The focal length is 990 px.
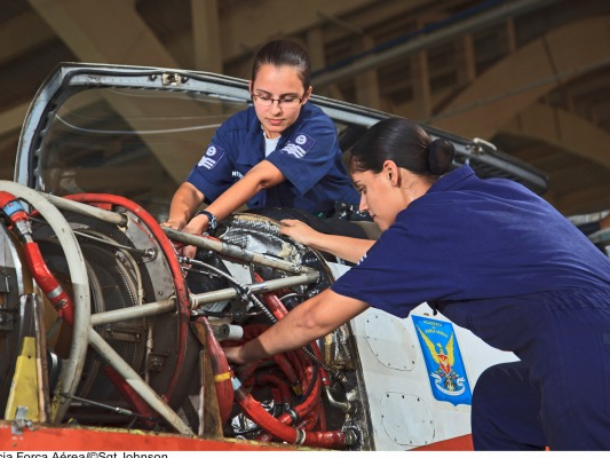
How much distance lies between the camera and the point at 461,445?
11.1ft

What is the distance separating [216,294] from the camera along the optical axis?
2.92m

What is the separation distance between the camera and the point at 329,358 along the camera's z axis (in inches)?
128

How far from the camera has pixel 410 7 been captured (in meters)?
10.9

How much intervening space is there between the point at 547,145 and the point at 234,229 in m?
14.4

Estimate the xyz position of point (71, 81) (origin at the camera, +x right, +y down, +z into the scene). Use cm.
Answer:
(-89, -56, 377)

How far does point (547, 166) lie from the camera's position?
1771 cm

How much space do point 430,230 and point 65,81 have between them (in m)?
1.88

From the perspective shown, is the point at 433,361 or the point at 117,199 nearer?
the point at 117,199

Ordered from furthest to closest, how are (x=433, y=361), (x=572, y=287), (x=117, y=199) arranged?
(x=433, y=361), (x=117, y=199), (x=572, y=287)

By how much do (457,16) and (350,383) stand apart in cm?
758

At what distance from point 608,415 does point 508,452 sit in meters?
0.25

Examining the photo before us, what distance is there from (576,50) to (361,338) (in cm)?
931

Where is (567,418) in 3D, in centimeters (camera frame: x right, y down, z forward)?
(60, 43, 227)

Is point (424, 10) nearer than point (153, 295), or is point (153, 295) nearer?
point (153, 295)

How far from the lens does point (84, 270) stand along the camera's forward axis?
239 centimetres

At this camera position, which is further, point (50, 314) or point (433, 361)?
point (433, 361)

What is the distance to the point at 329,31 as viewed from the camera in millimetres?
10555

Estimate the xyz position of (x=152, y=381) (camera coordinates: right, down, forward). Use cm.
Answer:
(-42, 42, 272)

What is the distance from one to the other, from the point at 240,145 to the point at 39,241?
4.21 ft

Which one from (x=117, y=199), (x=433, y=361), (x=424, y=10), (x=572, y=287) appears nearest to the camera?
(x=572, y=287)

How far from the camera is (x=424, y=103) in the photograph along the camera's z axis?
12.1m

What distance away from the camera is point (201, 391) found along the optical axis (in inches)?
106
